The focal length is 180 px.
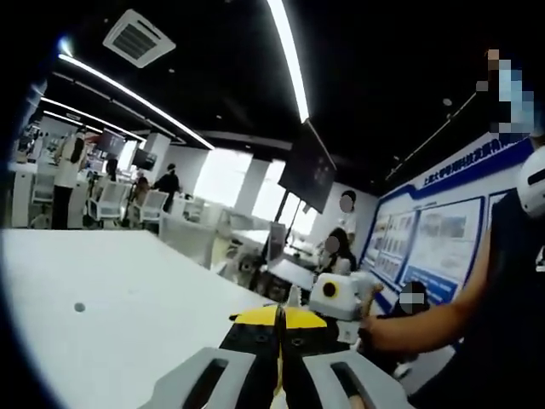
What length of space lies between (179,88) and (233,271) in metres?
3.544

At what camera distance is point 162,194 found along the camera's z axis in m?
2.389

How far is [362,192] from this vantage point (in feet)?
14.329

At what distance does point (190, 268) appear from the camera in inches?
30.94

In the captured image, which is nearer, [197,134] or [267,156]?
[197,134]

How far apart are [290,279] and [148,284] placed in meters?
0.652

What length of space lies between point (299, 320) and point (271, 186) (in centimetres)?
497.2

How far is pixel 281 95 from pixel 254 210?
3193mm

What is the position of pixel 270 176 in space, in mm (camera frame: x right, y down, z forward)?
(-323, -1279, 4960)

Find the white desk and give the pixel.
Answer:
[102, 315]

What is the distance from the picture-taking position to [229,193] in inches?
200.30

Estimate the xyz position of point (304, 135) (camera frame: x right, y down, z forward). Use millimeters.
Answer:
(105, -407, 768)

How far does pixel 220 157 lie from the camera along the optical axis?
521.7 cm

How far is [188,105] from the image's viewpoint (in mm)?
3035

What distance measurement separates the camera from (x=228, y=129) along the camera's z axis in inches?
158.41

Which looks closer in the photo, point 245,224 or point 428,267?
point 428,267

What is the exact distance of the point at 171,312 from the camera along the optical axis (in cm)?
43.3

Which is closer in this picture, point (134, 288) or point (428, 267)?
point (134, 288)
